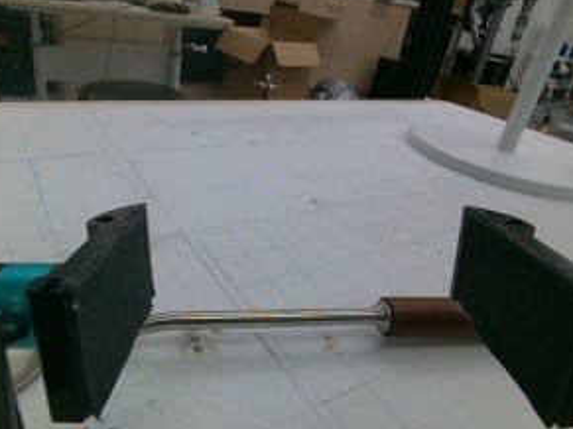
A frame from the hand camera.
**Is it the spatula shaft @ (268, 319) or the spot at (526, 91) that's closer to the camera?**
The spatula shaft @ (268, 319)

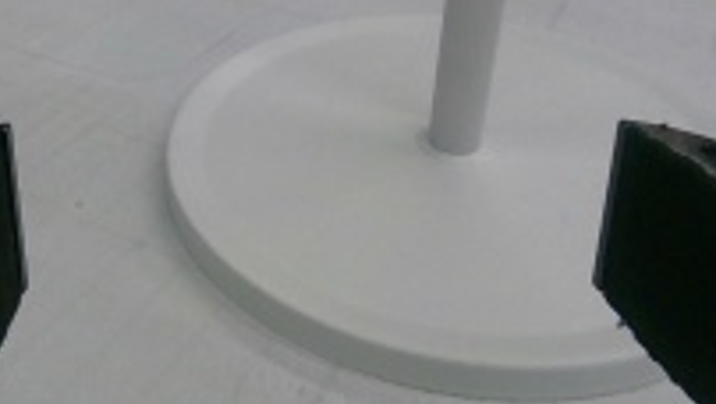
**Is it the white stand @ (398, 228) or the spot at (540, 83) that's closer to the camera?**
The white stand @ (398, 228)

